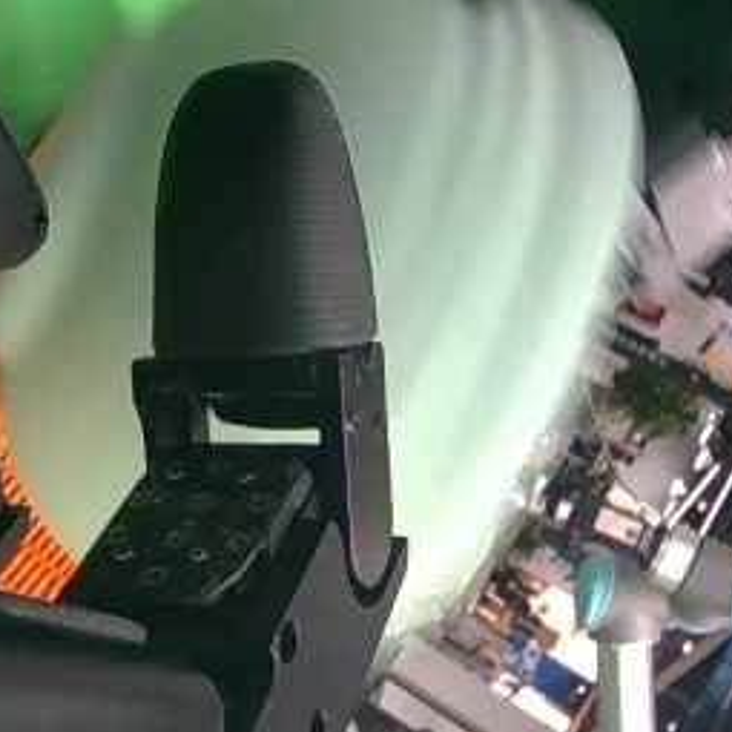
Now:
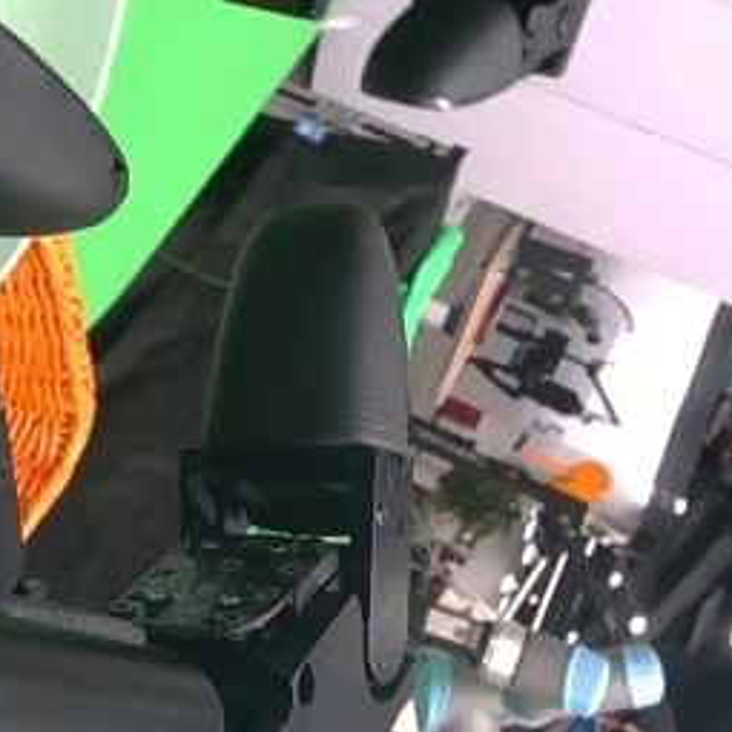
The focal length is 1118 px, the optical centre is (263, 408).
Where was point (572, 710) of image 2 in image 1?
out of view
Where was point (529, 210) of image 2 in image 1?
out of view
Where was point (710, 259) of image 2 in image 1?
out of view
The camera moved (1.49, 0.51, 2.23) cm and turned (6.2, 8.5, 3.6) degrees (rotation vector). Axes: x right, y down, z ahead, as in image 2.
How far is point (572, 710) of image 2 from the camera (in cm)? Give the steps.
Same point in image 1: out of view, so can't triangulate
Depth ~ 122.5 cm
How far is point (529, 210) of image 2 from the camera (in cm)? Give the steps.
Same point in image 1: out of view, so can't triangulate
Depth ~ 307.8 cm
